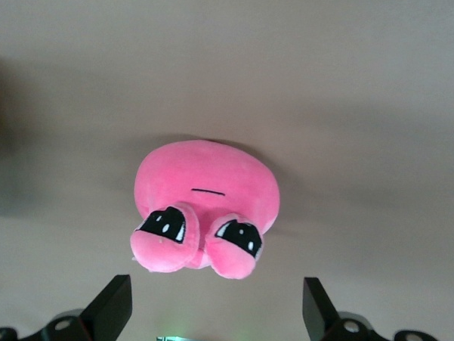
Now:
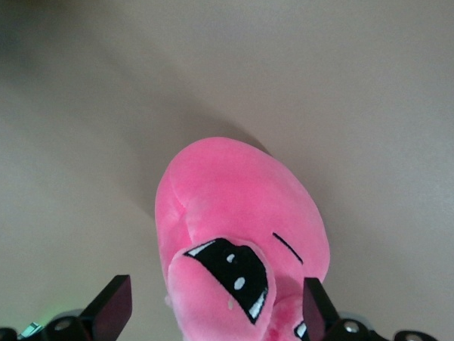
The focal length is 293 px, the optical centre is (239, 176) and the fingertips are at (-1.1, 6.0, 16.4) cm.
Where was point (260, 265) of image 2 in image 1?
[177, 211]
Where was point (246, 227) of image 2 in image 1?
[173, 196]
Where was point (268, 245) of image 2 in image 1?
[190, 197]
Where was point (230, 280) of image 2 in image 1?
[160, 229]
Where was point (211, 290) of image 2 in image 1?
[149, 239]
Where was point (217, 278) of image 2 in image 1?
[151, 232]
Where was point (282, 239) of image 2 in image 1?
[199, 189]
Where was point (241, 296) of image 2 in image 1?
[168, 233]
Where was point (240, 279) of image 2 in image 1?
[166, 225]
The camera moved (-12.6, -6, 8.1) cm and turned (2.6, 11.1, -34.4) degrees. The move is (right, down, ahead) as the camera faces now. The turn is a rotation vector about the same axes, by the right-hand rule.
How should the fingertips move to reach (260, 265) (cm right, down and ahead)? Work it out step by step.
Match in image 1: (177, 211)
Lens distortion: small
Corrected for the turn = (177, 211) rotated by (-2.6, -11.1, 34.4) degrees = (104, 165)
Disparity in x = 104 - 260 = -156 px
Pixels from centre = 104 - 239 = -135 px
Depth = (focal length × move right - pixels from centre × move ahead) / disparity = (293 × (-12.6) - (-135) × 8.1) / (-156) = (-3691.8 - (-1093.5)) / (-156) = -2598.3 / (-156) = 16.7 cm
Right of the camera = (x - centre x) × depth / focal length = (260 - 239) × 16.7 / 293 = 1.2 cm
Down from the camera = (y - centre y) × depth / focal length = (265 - 176) × 16.7 / 293 = 5.1 cm
From the fingertips = (right, down, depth) - fingertips = (1.2, 5.1, 16.7) - (-1.1, 6.0, 16.4) = (2.3, -0.9, 0.3) cm
Between the fingers? maybe
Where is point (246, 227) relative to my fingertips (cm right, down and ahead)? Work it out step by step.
Match in image 1: (173, 196)
Lens distortion: small
Corrected for the turn = (173, 196) rotated by (-2.6, -11.1, 34.4) degrees = (109, 149)
Disparity in x = 109 - 246 = -137 px
Pixels from centre = 109 - 239 = -130 px
Depth = (focal length × move right - pixels from centre × move ahead) / disparity = (293 × (-12.6) - (-130) × 8.1) / (-137) = (-3691.8 - (-1053)) / (-137) = -2638.8 / (-137) = 19.3 cm
Right of the camera = (x - centre x) × depth / focal length = (246 - 239) × 19.3 / 293 = 0.5 cm
Down from the camera = (y - centre y) × depth / focal length = (227 - 176) × 19.3 / 293 = 3.4 cm
From the fingertips = (right, down, depth) - fingertips = (0.5, 3.4, 19.3) - (-1.1, 6.0, 16.4) = (1.6, -2.6, 2.9) cm
Between the fingers? no
